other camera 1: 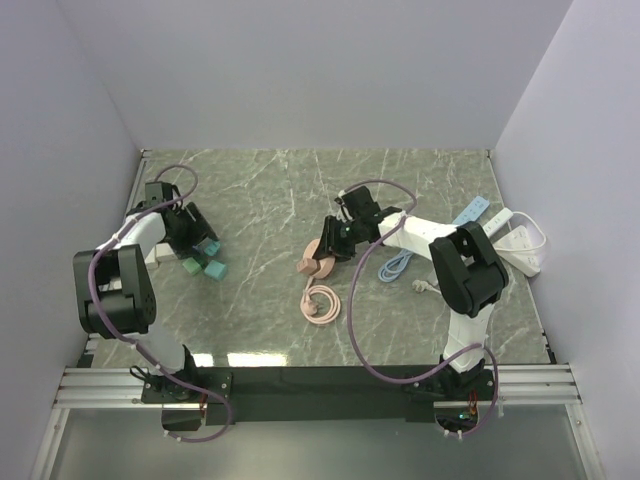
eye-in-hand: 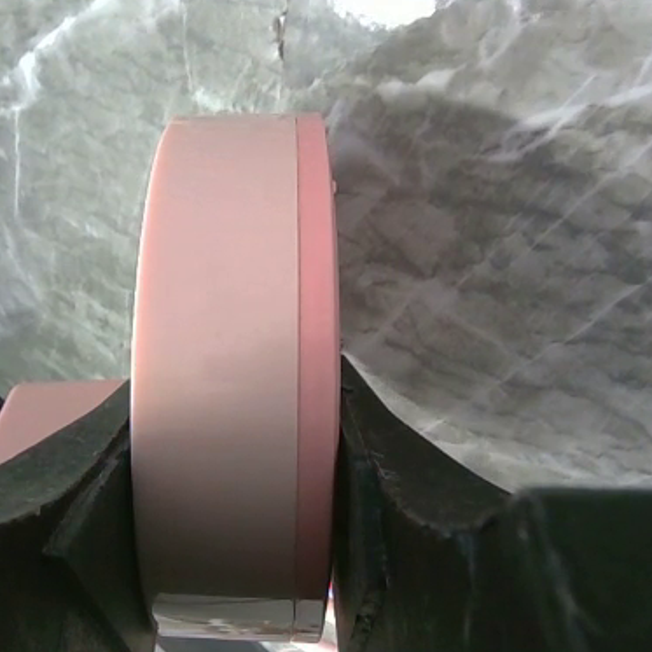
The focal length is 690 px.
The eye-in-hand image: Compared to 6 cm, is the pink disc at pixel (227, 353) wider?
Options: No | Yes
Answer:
No
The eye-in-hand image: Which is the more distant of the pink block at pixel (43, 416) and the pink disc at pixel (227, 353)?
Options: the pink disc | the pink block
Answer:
the pink block
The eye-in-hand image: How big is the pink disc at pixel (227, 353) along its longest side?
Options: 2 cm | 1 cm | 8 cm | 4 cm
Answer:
8 cm
